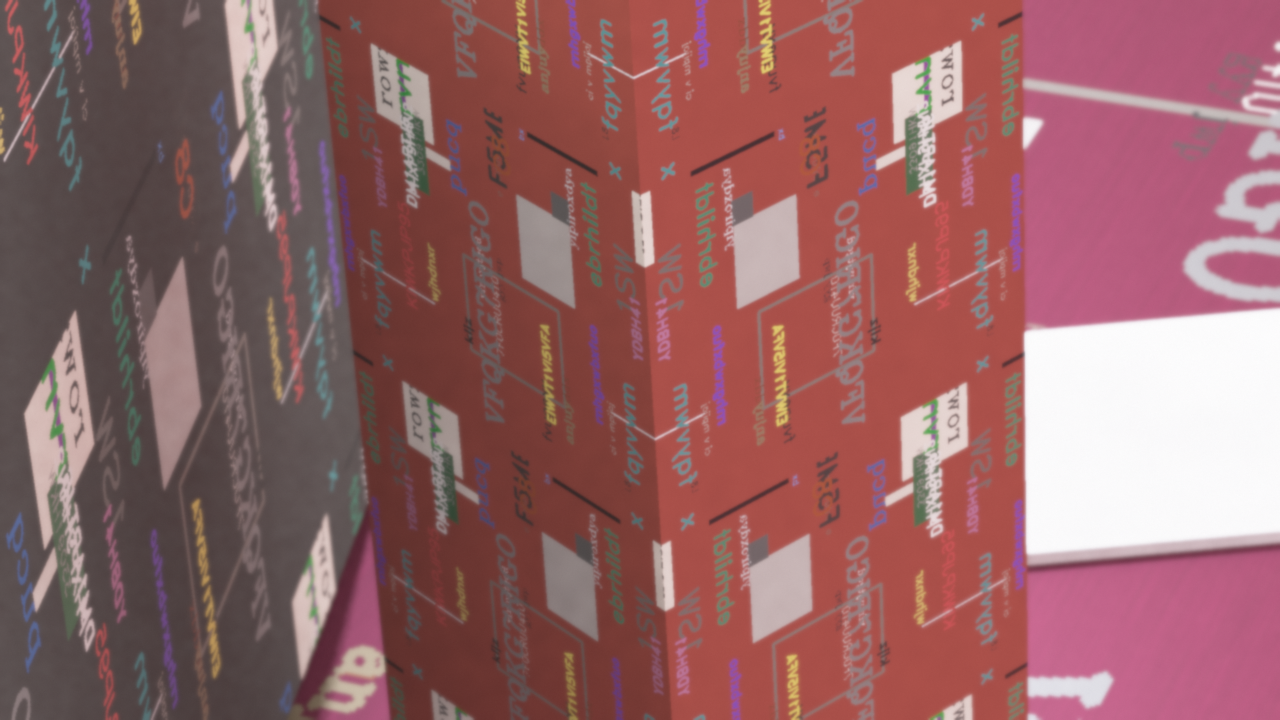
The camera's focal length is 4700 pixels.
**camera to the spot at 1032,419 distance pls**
Its depth is about 85 cm.

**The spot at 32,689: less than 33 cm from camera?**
No.

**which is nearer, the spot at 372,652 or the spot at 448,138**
The spot at 448,138 is closer to the camera.

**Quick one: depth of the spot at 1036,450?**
Estimated at 84 cm.

